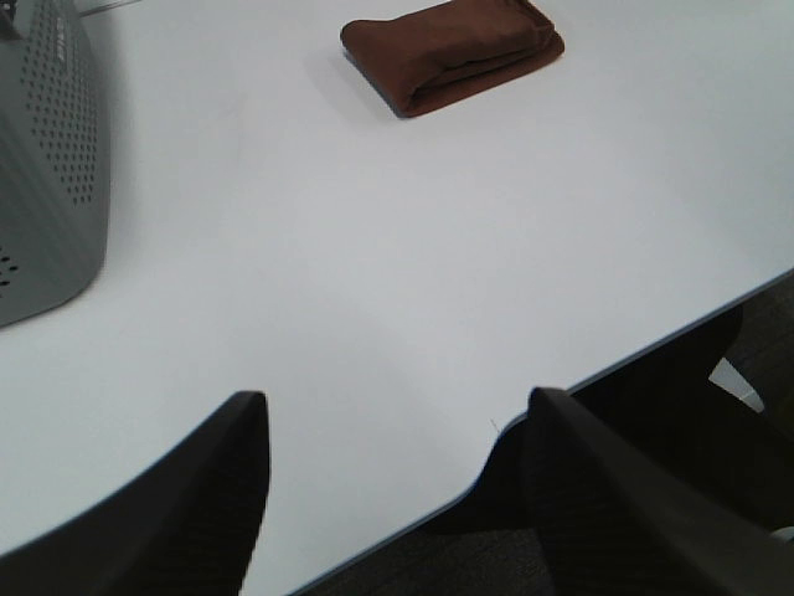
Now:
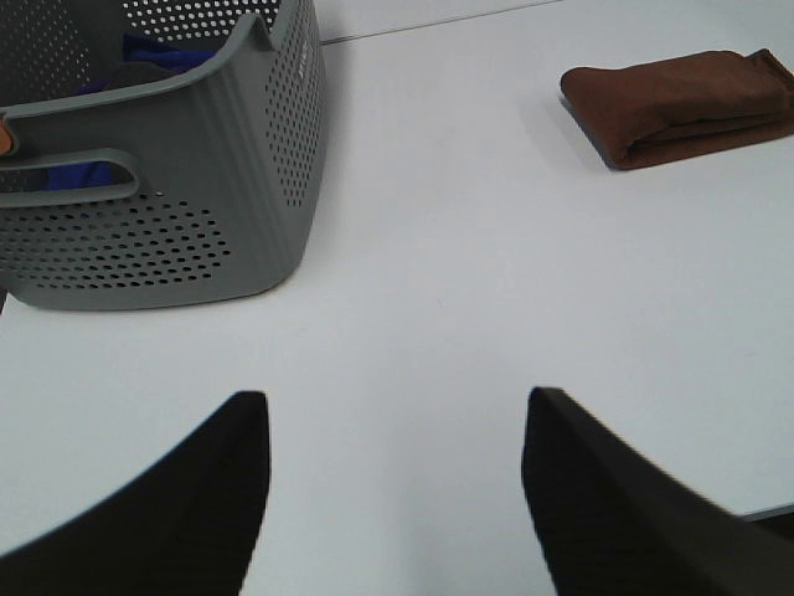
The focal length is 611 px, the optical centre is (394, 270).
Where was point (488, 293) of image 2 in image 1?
[307, 256]
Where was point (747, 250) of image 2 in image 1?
[523, 176]
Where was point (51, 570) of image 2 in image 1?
on the gripper
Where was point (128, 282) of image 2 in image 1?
out of view
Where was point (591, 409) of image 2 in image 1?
[416, 343]
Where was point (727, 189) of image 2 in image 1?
[500, 123]
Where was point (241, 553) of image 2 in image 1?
on the gripper
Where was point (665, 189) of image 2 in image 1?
[450, 130]
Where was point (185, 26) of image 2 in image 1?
out of view
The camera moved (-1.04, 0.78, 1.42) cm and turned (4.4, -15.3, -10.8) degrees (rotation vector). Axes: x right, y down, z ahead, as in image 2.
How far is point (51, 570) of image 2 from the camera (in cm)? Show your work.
Same point in image 1: it moves with the camera, so can't triangulate
Depth by eye ≈ 6.3 cm
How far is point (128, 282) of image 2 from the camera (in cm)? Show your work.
Same point in image 1: out of view, so can't triangulate
Depth by eye ≈ 44.4 cm
